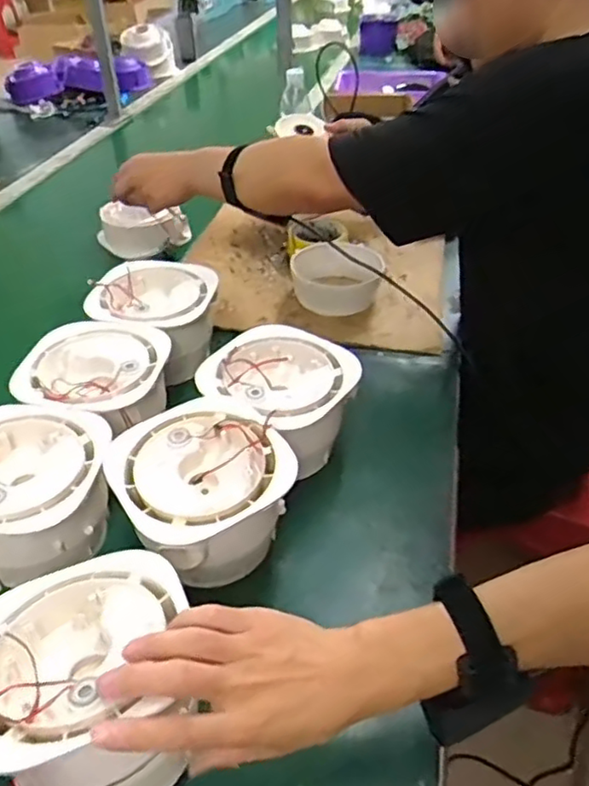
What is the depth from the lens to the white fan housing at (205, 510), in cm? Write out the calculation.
Edge pixels: (161, 413), (251, 573)
Real size parallel to the image plane ≈ 16.0 cm
Size in pixels = √((251 - 161)² + (573 - 413)²) = 184 px
Focal length ≈ 620 px
Depth = focal length · real size / size in pixels = 620 · 16.0 / 184 = 53.9 cm
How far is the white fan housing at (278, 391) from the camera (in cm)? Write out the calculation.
Edge pixels: (208, 356), (328, 461)
Real size parallel to the image plane ≈ 16.0 cm
Size in pixels = √((328 - 208)² + (461 - 356)²) = 159 px
Depth = focal length · real size / size in pixels = 620 · 16.0 / 159 = 62.4 cm
